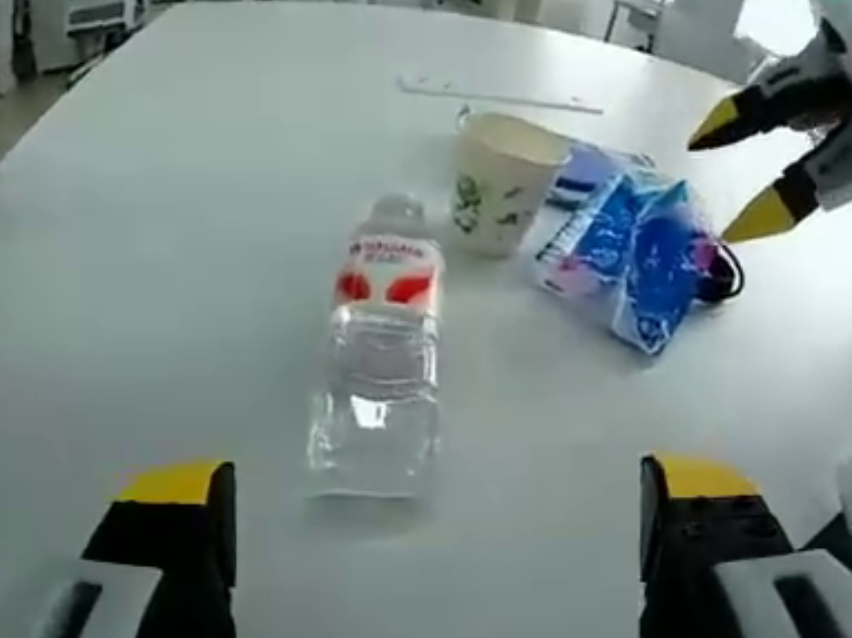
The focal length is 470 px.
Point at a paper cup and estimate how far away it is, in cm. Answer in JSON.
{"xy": [509, 161], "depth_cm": 27.0}
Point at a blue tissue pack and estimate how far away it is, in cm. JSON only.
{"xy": [643, 224], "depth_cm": 30.8}
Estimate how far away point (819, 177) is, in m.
0.20
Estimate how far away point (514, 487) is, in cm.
19.6
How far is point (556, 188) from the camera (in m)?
0.41
